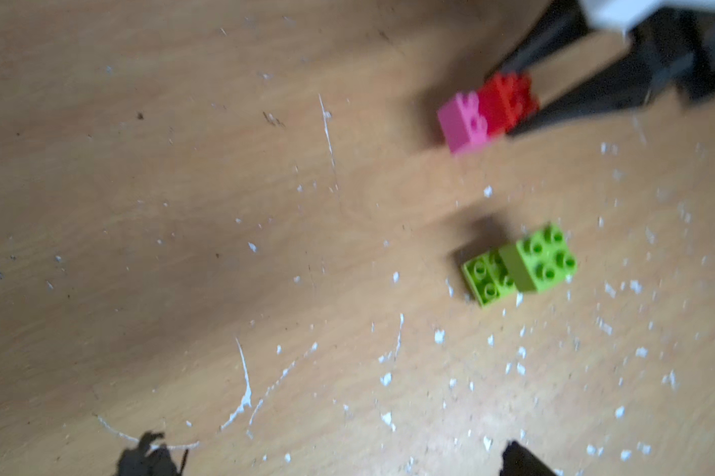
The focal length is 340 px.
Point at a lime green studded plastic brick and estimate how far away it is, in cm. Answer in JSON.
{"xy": [538, 259], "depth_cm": 20.8}
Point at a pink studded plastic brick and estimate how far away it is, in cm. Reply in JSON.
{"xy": [463, 125], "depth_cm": 23.5}
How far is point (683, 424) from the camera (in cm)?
26.6
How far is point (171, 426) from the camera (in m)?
0.224
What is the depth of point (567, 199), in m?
0.280
